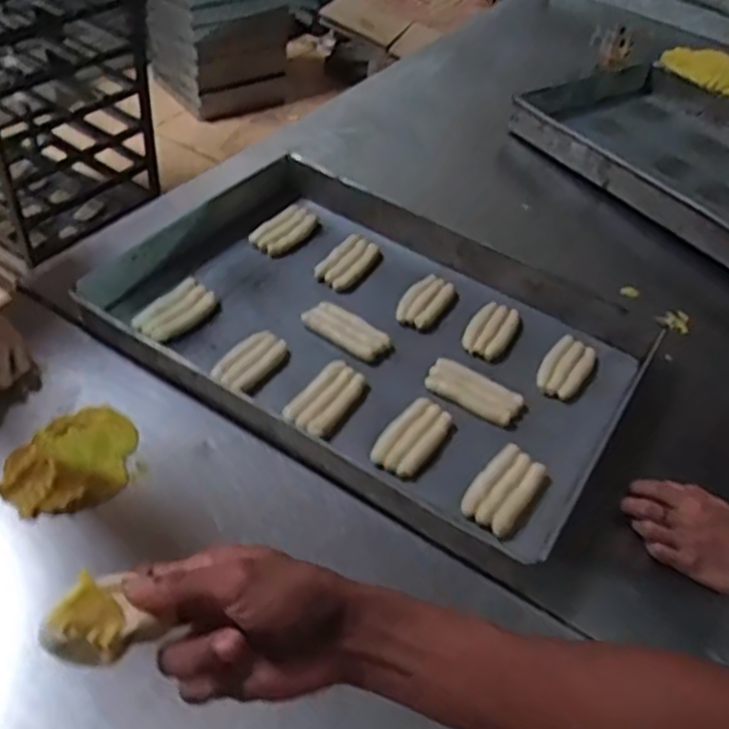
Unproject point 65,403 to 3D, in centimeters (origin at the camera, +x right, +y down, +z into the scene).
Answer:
(-33.2, 4.3, 80.2)

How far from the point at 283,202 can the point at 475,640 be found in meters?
0.838

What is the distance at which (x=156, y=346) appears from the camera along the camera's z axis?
795 millimetres

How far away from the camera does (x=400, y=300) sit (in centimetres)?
97.2

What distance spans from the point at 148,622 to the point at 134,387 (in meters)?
0.478

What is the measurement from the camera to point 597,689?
0.375 m

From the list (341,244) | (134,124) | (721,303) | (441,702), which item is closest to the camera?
(441,702)

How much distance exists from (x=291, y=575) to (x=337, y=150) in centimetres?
105.1

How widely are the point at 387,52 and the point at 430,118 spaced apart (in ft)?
1.712

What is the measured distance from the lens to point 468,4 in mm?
2303

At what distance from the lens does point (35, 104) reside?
2440mm

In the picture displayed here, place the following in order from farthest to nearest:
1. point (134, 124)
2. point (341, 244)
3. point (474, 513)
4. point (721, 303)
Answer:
1. point (134, 124)
2. point (721, 303)
3. point (341, 244)
4. point (474, 513)

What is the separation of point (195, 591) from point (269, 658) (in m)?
0.057

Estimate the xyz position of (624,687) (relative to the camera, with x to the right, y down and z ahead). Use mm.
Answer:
(136, 169, 378)

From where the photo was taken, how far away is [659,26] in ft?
6.681

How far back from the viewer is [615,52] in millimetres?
1638

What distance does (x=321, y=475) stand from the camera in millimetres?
753

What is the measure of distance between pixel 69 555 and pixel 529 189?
1.050 metres

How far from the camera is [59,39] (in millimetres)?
2332

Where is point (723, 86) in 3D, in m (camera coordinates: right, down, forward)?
(0.847, -0.655, 1.703)

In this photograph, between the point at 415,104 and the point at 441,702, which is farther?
the point at 415,104

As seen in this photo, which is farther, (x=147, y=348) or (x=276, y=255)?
(x=276, y=255)

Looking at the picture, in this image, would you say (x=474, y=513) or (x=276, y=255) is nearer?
(x=474, y=513)
